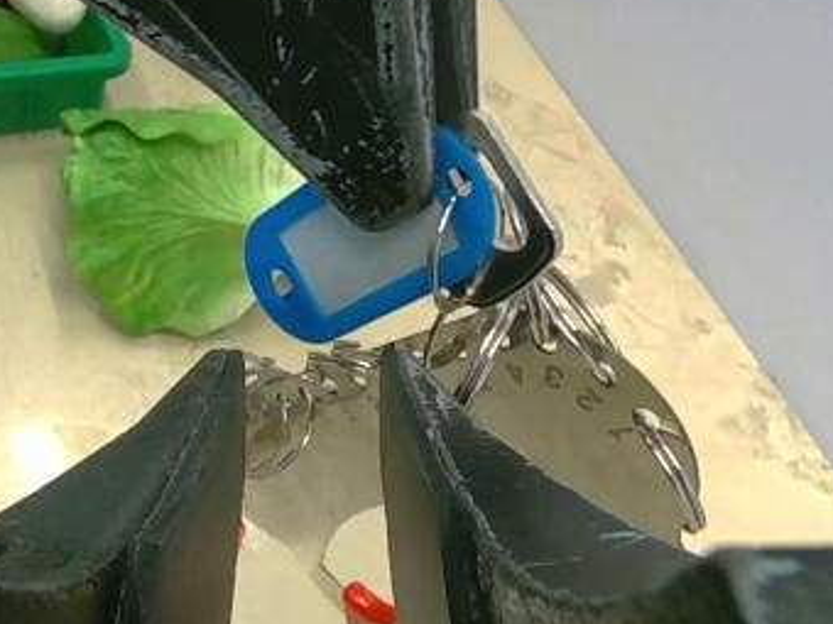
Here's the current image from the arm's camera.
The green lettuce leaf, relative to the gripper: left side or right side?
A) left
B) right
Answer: A)
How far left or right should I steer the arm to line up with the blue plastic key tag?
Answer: 0.003m right
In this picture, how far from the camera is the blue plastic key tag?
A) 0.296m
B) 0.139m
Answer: B)
